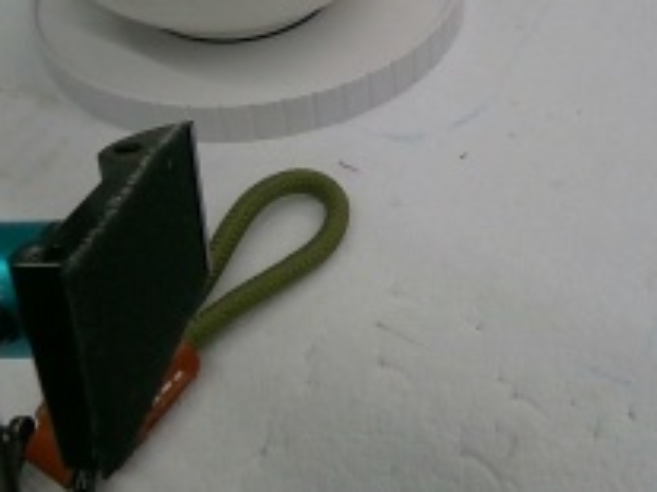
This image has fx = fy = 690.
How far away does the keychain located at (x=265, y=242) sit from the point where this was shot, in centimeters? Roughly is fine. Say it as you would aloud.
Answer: twenty centimetres
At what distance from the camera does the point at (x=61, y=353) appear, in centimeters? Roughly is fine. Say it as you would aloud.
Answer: eight centimetres
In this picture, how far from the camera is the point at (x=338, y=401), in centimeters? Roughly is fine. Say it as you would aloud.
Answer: seventeen centimetres
